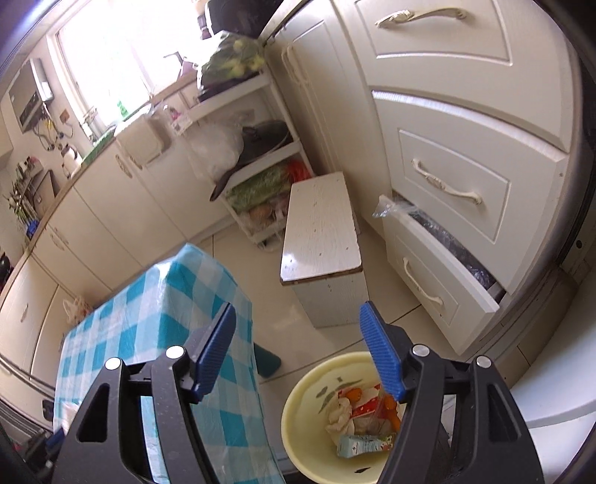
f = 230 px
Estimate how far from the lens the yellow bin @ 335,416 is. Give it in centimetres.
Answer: 37.9 centimetres.
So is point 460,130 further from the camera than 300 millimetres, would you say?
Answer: Nope.
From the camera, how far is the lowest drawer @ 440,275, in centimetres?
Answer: 33.8 centimetres.
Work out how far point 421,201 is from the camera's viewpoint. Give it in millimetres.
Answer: 359 millimetres.
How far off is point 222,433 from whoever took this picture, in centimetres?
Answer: 21.3 centimetres.
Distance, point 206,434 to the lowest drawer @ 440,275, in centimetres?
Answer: 42.1 centimetres.
